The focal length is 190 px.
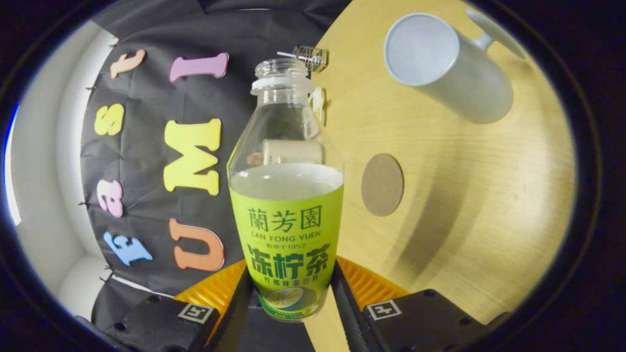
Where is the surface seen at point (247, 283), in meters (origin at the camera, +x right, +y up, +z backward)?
(-0.040, -0.080, -0.099)

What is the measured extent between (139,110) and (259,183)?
99.9cm

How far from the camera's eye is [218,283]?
0.276 ft

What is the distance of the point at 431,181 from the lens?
0.19 meters

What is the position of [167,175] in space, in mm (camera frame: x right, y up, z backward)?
(-626, 6, -655)

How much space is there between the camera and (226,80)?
640 millimetres

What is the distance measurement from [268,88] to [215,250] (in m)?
0.88

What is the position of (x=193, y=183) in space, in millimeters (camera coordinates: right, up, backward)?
(-495, -33, -684)

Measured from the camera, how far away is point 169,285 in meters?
0.68

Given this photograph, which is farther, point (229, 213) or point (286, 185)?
point (229, 213)

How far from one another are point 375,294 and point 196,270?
100.4 centimetres

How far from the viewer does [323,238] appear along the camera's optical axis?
0.09 metres

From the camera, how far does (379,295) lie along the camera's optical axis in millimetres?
76

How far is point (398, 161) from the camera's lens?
0.25 m

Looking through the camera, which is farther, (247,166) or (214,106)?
(214,106)

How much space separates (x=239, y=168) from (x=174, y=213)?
33.74 inches

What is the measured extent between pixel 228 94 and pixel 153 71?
501 millimetres

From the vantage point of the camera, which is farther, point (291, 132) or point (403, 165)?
point (403, 165)

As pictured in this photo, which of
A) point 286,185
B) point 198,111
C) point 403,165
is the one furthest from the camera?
point 198,111

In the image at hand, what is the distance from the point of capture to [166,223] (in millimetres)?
671

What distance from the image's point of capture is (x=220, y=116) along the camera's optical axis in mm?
667

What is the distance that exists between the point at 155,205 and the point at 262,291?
35.14 inches

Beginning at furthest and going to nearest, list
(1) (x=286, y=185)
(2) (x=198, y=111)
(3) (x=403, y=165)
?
1. (2) (x=198, y=111)
2. (3) (x=403, y=165)
3. (1) (x=286, y=185)
